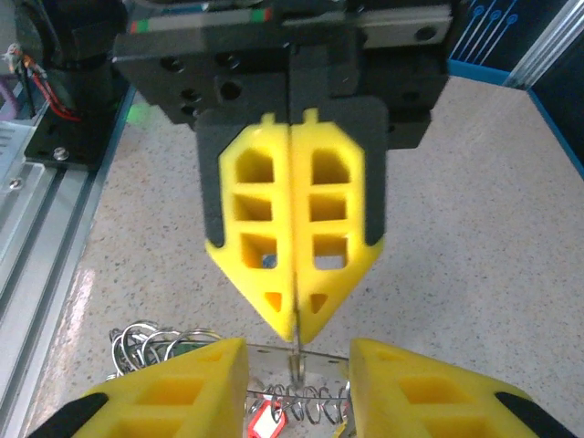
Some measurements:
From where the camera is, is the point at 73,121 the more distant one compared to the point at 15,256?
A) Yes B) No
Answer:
A
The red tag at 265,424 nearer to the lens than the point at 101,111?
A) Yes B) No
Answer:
A
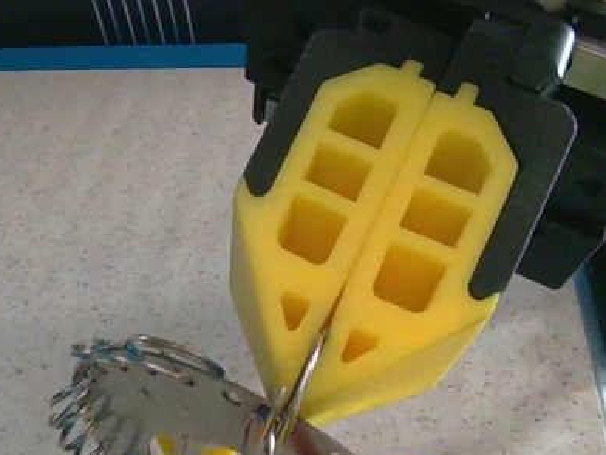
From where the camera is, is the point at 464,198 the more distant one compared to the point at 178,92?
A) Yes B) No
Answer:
B
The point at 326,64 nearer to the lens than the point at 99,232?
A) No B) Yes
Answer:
B
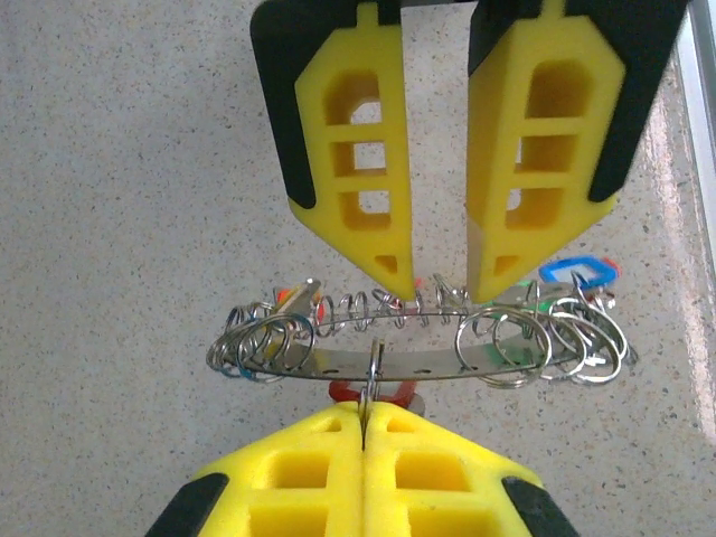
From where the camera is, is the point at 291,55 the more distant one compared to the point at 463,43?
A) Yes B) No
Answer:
B
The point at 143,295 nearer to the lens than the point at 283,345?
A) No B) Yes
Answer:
A
